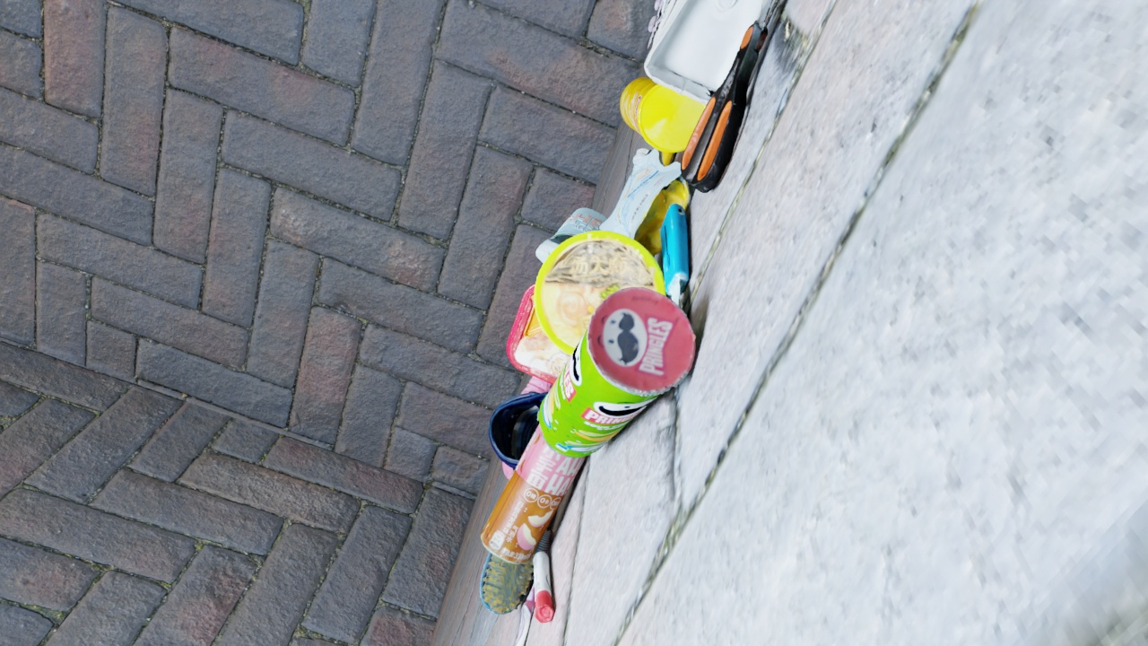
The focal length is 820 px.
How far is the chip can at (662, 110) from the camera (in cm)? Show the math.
Edge pixels: (619, 99), (693, 132)
Actual size across the line of sight ≈ 9.1 cm
Size in the image = √((693 − 619)² + (132 − 99)²) = 81 px
Distance = focal length × actual size / size in the image = 820 × 9.1 / 81 = 92.1 cm
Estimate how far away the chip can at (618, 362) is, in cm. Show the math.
Edge pixels: (672, 303), (555, 450)
Actual size across the line of sight ≈ 14.4 cm
Size in the image = √((672 − 555)² + (450 − 303)²) = 188 px
Distance = focal length × actual size / size in the image = 820 × 14.4 / 188 = 62.8 cm
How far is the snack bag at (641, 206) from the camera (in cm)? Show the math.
Edge pixels: (657, 150), (617, 233)
Actual size across the line of sight ≈ 9.5 cm
Size in the image = √((657 − 617)² + (233 − 150)²) = 92 px
Distance = focal length × actual size / size in the image = 820 × 9.5 / 92 = 84.7 cm
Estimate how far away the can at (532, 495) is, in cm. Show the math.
Edge pixels: (556, 451), (498, 557)
Actual size across the line of sight ≈ 12.3 cm
Size in the image = √((556 − 498)² + (557 − 451)²) = 121 px
Distance = focal length × actual size / size in the image = 820 × 12.3 / 121 = 83.4 cm
